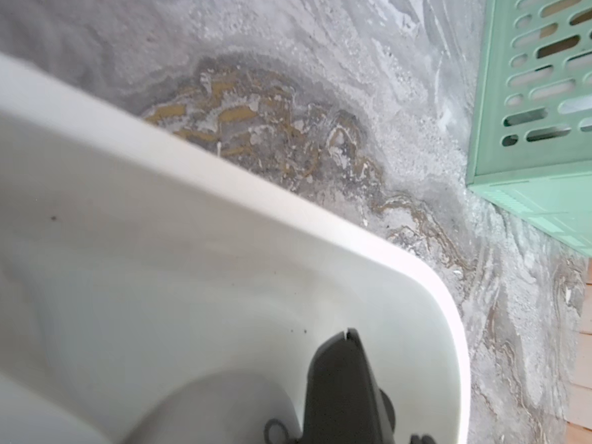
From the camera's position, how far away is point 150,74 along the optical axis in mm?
116

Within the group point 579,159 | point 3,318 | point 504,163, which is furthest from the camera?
point 504,163

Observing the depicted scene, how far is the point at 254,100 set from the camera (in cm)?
13.3

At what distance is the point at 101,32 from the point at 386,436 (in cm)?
12.5

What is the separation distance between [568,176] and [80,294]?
0.705ft

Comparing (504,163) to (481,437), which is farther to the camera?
(481,437)

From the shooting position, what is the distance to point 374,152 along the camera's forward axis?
0.543ft

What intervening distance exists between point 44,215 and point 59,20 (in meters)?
0.047

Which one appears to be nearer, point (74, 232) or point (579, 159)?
point (74, 232)

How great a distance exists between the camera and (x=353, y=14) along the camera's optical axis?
0.520ft

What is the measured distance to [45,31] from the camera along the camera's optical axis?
0.104m

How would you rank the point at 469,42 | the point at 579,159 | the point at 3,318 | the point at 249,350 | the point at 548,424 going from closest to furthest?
the point at 3,318 < the point at 249,350 < the point at 579,159 < the point at 469,42 < the point at 548,424

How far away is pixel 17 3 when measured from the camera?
4.00 inches

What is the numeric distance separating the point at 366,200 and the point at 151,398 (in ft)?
0.369

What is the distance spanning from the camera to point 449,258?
20.2 cm

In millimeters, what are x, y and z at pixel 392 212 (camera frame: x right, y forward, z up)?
(51, 172, 4)

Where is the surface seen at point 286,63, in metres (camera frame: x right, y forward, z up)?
(-0.002, 0.140, 0.057)

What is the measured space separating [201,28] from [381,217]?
10.2 cm

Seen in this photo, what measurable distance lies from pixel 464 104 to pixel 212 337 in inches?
7.70

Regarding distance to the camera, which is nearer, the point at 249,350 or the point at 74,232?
the point at 74,232

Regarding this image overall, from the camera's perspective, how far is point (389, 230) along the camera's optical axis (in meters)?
0.171

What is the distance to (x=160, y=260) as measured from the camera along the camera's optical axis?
0.375ft

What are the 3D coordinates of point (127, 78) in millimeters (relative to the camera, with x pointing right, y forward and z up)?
(-46, 112, 38)
